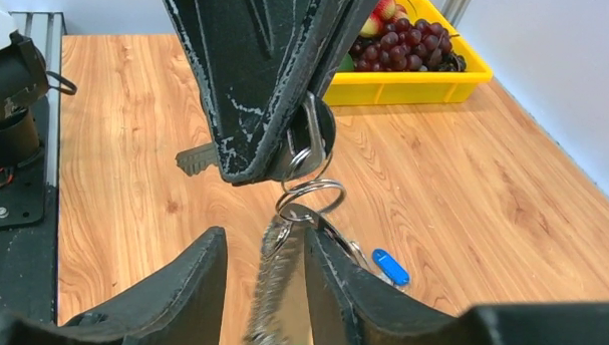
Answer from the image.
Query: is there a silver key here
Result: yes
Query: Out of the point at 513,269 and the point at 289,120, which one is the farther away?
Result: point at 513,269
Query: Do you have the desk in sight?
Result: yes
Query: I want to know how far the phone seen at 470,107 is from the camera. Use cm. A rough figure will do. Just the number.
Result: not found
